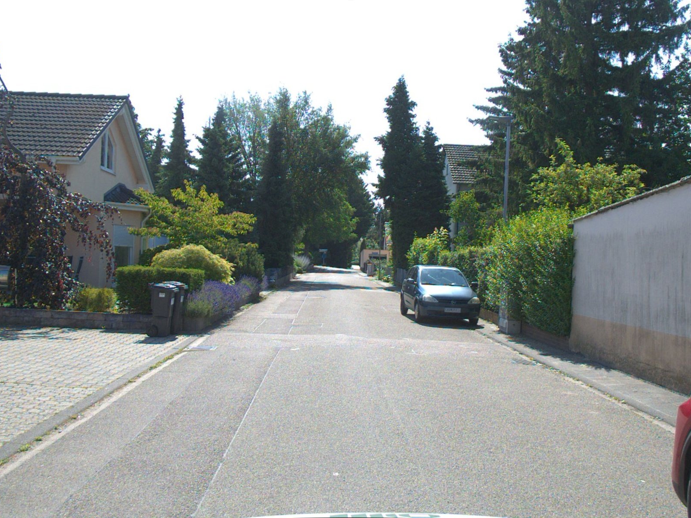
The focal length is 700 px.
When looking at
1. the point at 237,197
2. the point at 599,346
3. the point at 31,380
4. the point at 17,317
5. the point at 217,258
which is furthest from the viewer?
the point at 237,197

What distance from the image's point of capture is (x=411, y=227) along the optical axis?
43187 mm

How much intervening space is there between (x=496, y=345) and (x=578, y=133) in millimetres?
20792

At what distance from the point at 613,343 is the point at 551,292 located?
101 inches

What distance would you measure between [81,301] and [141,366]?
5814mm

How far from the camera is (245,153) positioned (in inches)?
1733

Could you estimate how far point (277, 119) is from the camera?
1643 inches

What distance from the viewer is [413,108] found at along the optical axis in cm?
4619

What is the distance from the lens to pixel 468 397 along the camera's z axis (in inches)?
307

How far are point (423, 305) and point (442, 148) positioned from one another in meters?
36.8

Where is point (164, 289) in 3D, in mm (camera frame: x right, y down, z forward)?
(-3317, 537, 12825)

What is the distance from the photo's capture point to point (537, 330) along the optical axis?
14.8 m

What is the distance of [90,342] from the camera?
39.1 ft

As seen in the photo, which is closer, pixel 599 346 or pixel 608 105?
pixel 599 346

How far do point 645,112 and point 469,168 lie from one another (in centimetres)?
1557

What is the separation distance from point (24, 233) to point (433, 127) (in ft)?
112

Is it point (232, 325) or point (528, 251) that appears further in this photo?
point (232, 325)

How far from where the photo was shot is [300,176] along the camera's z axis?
1870 inches

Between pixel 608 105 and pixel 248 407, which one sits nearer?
pixel 248 407

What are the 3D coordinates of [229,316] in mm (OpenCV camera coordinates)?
(-2916, 1374, 17507)

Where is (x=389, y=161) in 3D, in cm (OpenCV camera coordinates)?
(279, -595, 4453)

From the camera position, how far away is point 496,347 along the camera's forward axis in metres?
12.9

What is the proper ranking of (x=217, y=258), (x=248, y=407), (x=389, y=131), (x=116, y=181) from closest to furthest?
1. (x=248, y=407)
2. (x=217, y=258)
3. (x=116, y=181)
4. (x=389, y=131)
